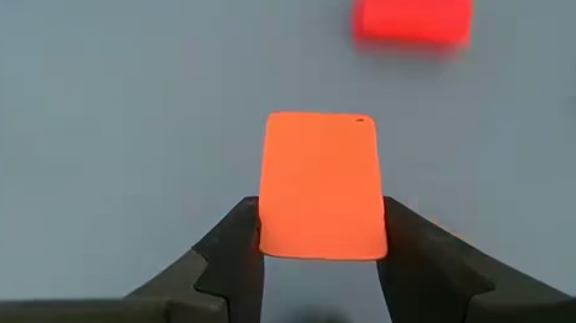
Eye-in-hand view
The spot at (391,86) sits 247 mm from the camera.
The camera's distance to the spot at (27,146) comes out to 228 mm.
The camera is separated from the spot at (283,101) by 241 mm.
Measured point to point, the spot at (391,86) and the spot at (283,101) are 68 mm apart.
